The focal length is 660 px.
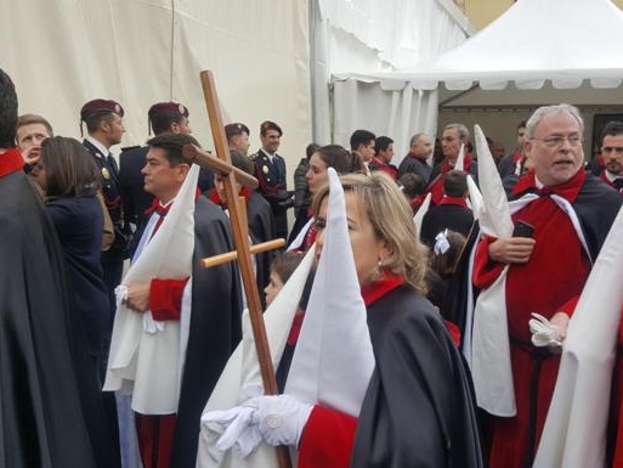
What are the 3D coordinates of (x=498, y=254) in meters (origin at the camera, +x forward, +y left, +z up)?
(2.99, -0.86, -0.09)

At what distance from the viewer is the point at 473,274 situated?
3.22 meters

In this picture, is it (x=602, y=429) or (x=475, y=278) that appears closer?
(x=602, y=429)

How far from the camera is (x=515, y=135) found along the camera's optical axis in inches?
629

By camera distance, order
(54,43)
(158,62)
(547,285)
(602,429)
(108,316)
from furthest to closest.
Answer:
(158,62)
(54,43)
(108,316)
(547,285)
(602,429)

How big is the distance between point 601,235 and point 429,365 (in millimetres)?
1545

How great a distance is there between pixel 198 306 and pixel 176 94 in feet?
14.4

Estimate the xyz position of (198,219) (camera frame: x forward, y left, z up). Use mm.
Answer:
(2995, 510, 66)

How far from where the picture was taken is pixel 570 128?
2952 mm

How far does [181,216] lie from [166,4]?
4.50 meters

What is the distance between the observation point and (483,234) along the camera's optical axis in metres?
3.17

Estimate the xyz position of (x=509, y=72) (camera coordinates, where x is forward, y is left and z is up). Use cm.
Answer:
(969, -294, 240)

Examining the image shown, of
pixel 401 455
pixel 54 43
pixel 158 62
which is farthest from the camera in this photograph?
pixel 158 62

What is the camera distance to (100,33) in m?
5.77

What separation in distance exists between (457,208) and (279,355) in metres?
3.19

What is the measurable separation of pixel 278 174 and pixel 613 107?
10.4m

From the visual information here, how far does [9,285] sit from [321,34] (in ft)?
29.0

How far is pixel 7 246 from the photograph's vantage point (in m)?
1.86

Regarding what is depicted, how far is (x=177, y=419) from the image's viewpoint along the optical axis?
2.99m

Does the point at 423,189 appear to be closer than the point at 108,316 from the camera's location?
No

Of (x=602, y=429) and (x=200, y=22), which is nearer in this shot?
(x=602, y=429)

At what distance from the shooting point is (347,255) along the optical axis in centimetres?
166

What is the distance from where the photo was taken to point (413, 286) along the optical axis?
197cm
